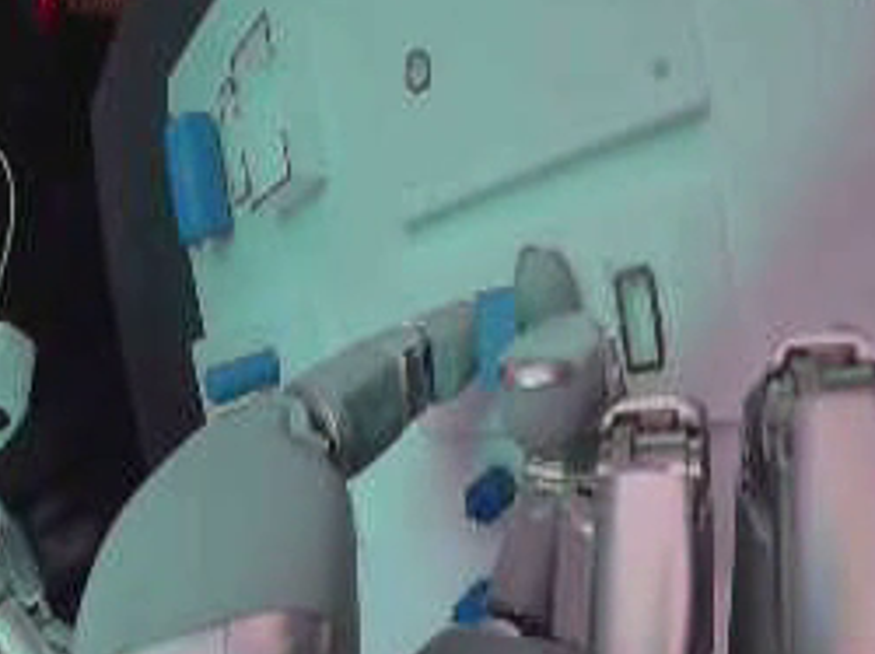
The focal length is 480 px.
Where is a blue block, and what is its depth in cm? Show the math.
Location: (197, 190)
Edge pixels: (187, 113), (205, 238)
Size in the image = √((205 − 187)² + (238 − 113)²) = 126 px
Real size ≈ 6.2 cm
Depth = focal length × real size ÷ size in the image = 480 × 6.2 ÷ 126 = 23.6 cm
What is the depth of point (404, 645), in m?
0.227
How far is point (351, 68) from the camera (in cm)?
17.8
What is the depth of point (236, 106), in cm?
21.8
